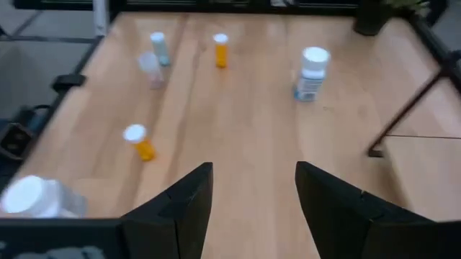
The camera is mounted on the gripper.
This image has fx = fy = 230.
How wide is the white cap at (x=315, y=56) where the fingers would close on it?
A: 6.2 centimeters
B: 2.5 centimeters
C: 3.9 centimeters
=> C
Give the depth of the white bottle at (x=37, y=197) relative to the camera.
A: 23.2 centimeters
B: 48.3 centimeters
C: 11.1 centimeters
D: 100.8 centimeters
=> A
